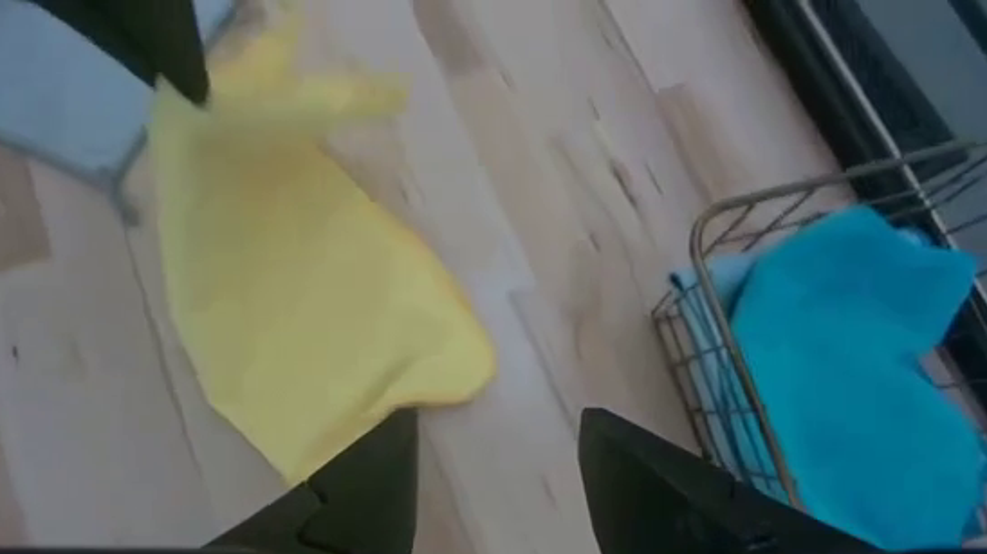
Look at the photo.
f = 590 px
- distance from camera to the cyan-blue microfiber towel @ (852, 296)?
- I'd say 28.9 cm.
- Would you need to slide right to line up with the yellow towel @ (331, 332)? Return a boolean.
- false
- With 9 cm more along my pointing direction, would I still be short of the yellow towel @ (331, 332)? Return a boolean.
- true
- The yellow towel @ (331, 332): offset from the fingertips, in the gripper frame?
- The gripper should go 7.6 cm left, 6.4 cm down and 21.5 cm forward.
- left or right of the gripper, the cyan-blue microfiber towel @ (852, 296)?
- I'd say right.
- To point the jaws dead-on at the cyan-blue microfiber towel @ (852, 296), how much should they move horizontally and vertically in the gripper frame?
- Shift 19.3 cm right and 3.1 cm down.
